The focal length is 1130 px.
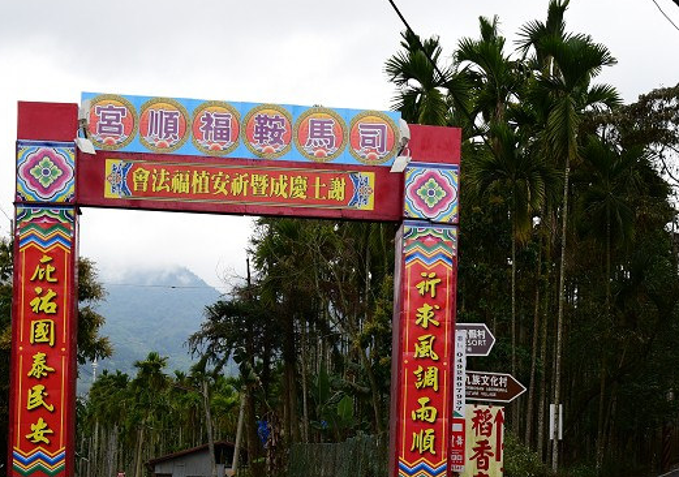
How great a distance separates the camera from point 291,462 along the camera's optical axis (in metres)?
30.4

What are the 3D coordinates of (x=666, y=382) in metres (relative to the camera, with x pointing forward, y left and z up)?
(41.89, -12.42, -5.44)

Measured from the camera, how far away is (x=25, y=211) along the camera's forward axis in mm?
18546

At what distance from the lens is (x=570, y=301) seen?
3691cm

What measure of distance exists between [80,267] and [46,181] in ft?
18.3

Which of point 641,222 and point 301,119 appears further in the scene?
point 641,222

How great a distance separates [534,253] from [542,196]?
4.32 metres

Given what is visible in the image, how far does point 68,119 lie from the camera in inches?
730

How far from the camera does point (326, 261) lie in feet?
98.6

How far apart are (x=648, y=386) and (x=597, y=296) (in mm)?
5921

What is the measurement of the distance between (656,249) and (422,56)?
50.2 feet

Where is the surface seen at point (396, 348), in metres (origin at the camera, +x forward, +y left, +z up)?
(18.47, -0.94, -1.80)

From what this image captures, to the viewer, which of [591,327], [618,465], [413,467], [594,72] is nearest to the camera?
[413,467]

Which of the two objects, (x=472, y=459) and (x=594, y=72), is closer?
(x=472, y=459)

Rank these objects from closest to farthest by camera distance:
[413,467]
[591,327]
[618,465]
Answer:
[413,467] < [591,327] < [618,465]

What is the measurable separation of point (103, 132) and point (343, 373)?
15.9m

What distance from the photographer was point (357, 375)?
100 ft

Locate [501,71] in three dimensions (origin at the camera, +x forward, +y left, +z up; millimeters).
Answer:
(27499, -3914, 4041)

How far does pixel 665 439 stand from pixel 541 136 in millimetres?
33985

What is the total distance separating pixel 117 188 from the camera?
724 inches

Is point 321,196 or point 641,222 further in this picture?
point 641,222

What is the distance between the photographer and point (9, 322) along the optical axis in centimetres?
2176

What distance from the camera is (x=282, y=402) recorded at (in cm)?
4528
